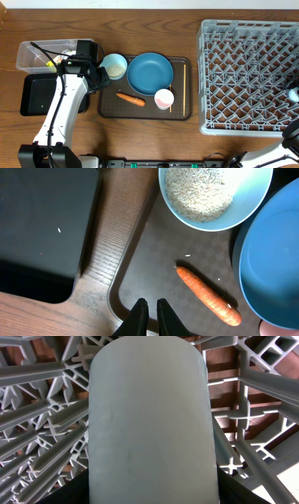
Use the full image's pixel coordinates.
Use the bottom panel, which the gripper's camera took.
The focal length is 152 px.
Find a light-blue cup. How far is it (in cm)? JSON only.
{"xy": [149, 415], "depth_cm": 6.7}
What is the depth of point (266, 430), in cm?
16.8
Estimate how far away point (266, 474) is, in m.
0.121
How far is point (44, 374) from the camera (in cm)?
14.3
